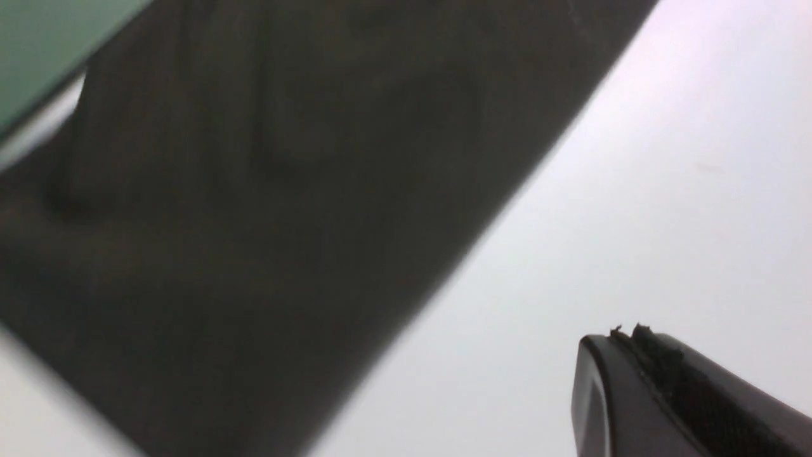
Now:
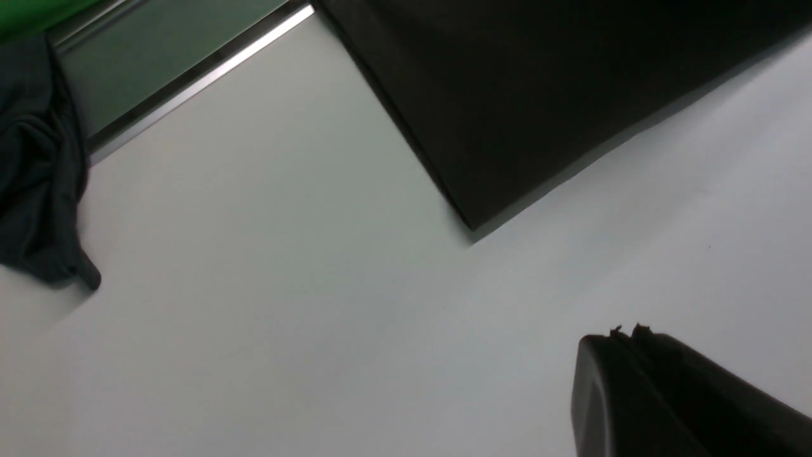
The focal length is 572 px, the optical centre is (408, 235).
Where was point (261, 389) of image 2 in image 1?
out of view
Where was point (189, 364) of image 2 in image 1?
out of view
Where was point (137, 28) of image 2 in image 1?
out of view
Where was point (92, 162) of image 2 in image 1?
out of view
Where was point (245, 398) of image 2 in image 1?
out of view
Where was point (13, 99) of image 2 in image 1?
out of view
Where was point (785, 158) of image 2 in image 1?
[795, 109]
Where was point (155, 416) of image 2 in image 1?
out of view
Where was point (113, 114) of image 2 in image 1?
out of view
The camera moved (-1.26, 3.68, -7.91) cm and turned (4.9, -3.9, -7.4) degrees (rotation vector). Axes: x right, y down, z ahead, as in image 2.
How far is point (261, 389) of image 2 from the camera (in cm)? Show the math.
Match in image 1: out of view, so can't triangulate
Depth by eye: about 35.3 cm
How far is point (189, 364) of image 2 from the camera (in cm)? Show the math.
Match in image 1: out of view, so can't triangulate
Depth by eye: about 36.1 cm
